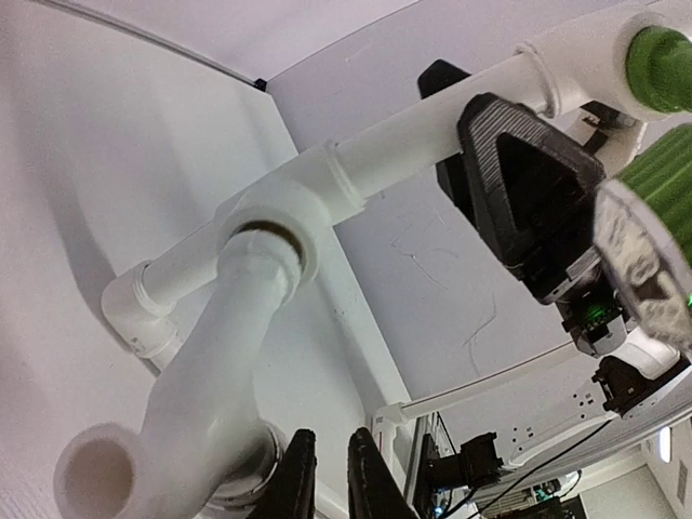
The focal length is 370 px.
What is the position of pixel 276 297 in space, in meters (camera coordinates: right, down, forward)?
(-0.017, 0.013, 0.105)

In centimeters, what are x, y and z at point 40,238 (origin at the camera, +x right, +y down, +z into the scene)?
(-17.9, -0.9, 17.3)

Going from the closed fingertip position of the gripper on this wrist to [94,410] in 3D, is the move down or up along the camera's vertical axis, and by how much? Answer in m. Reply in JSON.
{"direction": "down", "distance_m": 0.038}

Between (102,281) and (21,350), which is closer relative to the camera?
(21,350)

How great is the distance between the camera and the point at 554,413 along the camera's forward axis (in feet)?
1.434

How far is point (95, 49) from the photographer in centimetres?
26.2

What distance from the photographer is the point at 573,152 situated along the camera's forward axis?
12.5cm

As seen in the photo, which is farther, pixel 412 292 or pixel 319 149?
pixel 412 292

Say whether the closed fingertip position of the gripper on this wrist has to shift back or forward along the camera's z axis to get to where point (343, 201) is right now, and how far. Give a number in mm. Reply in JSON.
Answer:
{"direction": "forward", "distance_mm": 48}

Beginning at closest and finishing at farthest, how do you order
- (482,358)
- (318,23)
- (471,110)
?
(471,110), (318,23), (482,358)

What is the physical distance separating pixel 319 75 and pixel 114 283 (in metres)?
0.607

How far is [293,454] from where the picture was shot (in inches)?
2.99

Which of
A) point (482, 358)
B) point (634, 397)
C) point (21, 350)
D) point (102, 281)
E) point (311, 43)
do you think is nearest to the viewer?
point (21, 350)

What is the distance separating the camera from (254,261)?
10.8 cm

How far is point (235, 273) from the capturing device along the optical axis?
10.4 cm

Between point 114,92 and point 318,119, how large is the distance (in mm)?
456

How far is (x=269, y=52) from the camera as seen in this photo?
0.588 meters

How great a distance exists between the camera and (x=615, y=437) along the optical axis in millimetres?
582

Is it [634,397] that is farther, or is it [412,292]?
[412,292]

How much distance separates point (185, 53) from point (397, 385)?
655 millimetres

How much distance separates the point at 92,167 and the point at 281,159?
37.8 cm

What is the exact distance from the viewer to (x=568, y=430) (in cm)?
40.7

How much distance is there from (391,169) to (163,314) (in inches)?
5.72

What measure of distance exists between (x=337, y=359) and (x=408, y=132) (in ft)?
1.285

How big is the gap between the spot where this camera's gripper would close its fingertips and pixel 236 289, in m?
0.050

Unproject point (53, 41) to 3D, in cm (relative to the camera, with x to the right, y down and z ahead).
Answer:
(-24.1, -17.9, 21.2)

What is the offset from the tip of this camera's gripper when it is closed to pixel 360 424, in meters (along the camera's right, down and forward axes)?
(0.031, 0.177, 0.360)
